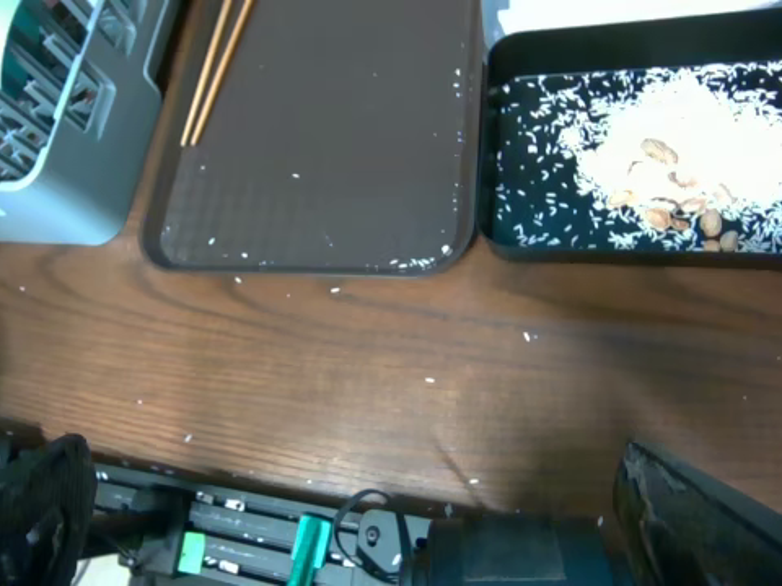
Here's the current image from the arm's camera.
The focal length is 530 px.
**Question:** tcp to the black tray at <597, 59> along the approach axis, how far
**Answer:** Roughly 38.0 centimeters.

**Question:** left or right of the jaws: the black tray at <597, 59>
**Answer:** The black tray at <597, 59>? right.

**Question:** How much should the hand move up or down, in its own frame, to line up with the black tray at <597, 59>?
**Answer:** Move 6.6 centimeters up.

